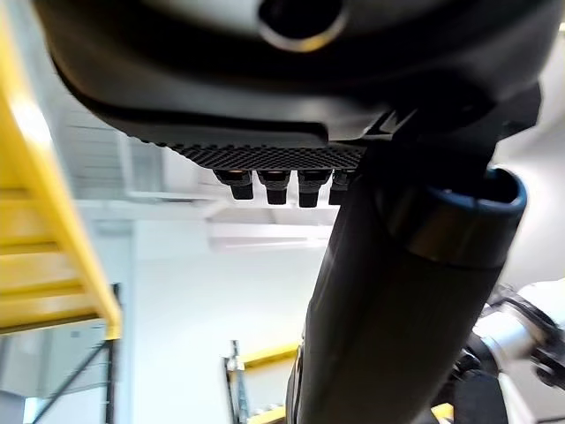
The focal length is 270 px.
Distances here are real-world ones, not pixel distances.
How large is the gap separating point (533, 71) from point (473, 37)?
0.055 feet

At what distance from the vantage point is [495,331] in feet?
0.962

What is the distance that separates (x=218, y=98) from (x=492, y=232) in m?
0.064

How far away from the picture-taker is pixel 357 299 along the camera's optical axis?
70mm

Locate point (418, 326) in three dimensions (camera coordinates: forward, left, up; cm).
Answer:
(6.8, -3.1, -2.7)

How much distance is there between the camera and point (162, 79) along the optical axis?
5.1 cm

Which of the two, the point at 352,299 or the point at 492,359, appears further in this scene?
the point at 492,359

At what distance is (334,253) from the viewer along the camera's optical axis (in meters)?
0.079

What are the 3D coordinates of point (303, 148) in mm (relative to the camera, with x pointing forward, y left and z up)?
(72, -2, 20)

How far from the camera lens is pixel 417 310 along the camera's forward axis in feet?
0.218

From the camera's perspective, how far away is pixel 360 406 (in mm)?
82

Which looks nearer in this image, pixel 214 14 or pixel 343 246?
pixel 214 14

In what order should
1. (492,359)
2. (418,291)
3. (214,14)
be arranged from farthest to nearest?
1. (492,359)
2. (418,291)
3. (214,14)

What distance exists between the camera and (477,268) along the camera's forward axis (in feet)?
0.199

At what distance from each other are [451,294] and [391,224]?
0.074 ft

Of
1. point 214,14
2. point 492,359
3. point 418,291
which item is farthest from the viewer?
point 492,359

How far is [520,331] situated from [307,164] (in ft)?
1.156

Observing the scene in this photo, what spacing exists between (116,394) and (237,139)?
100.2cm

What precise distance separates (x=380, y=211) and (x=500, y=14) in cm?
3.9

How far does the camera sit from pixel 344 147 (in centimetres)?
7.1

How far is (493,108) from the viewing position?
52 millimetres

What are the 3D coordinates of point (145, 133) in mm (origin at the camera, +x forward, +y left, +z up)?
(62, 35, 21)
